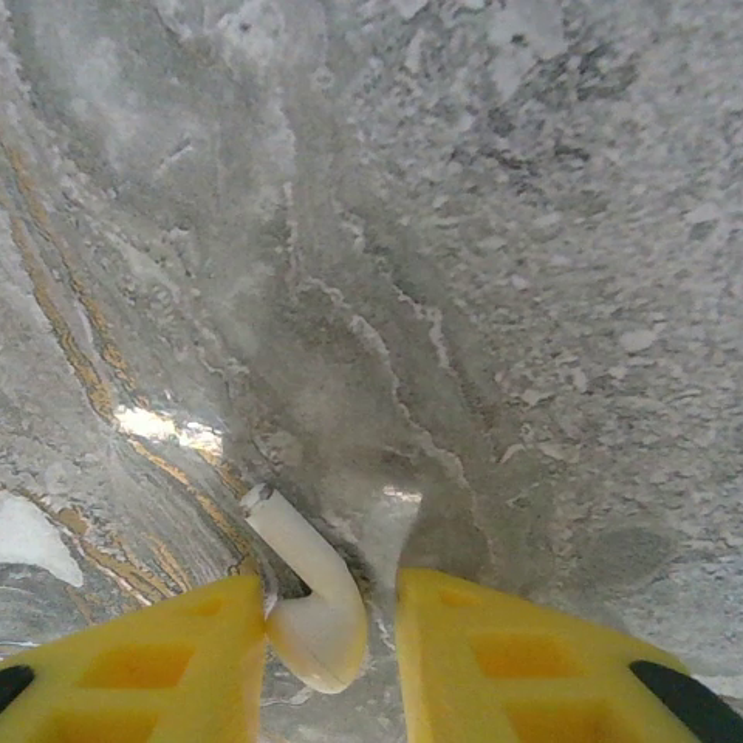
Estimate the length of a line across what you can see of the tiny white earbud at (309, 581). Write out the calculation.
Real span ≈ 2.9 cm
Edges: (296, 510), (329, 691)
Apparent span = √((329 - 296)² + (691 - 510)²) = 184 px
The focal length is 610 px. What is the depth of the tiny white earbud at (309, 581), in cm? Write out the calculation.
Distance from the camera = focal length · real span / apparent span = 610 · 2.9 / 184 = 9.6 cm
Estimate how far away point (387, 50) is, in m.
0.064
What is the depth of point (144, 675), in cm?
7.3
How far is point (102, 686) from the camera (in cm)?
6.7
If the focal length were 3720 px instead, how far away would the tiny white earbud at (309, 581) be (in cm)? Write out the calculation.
Distance from the camera = focal length · real span / apparent span = 3720 · 2.9 / 184 = 58.6 cm
